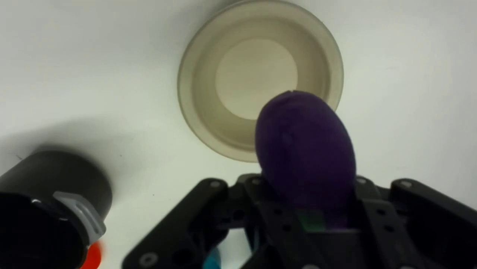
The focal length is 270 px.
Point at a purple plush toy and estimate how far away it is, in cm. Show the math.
Location: (303, 147)
Opposite edges: (256, 150), (353, 150)
Span in the image = 353 - 256 = 97 px
Physical span ≈ 4.8 cm
Distance from the camera = focal length × physical span / span in the image = 270 × 4.8 / 97 = 13.4 cm
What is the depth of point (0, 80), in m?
0.272
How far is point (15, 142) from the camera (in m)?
0.303
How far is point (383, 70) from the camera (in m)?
0.299
